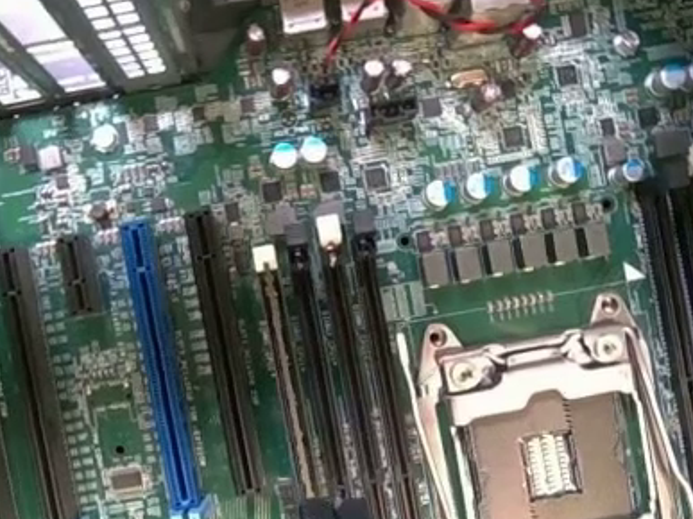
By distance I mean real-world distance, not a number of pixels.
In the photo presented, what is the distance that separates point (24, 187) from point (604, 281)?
0.19 meters

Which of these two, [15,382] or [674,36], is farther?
[674,36]

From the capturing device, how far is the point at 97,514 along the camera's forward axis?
0.21 metres

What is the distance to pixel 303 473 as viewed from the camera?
219 mm

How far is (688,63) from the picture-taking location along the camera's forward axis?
239mm

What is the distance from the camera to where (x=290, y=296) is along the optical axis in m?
0.22

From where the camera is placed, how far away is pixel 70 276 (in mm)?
209

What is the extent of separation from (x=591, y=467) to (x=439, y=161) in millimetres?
109

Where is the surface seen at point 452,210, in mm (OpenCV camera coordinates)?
(33, -15, 232)

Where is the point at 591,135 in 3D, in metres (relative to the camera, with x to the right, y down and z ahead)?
(0.078, -0.039, 0.238)

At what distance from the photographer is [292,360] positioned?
22.2 centimetres

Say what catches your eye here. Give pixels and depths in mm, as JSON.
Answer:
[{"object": "CPU socket", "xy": [550, 466], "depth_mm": 227}]

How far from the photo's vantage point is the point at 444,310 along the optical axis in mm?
229

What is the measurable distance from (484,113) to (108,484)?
0.558 ft

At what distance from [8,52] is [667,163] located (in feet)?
0.62

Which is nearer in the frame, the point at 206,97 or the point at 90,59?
the point at 90,59

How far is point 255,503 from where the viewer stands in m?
0.22

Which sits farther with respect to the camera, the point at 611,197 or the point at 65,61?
the point at 611,197
